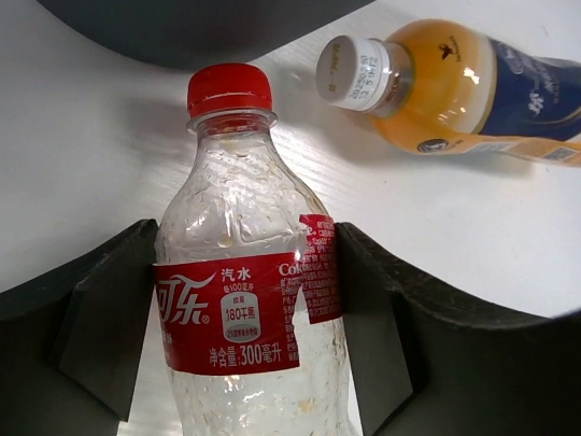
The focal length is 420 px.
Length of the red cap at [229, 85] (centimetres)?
Maybe 2.7 centimetres.
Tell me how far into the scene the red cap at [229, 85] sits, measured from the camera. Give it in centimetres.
13.3 centimetres.
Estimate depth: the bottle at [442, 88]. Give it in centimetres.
The depth is 17.4 centimetres.
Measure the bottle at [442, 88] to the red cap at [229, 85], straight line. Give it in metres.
About 0.095 metres apart.
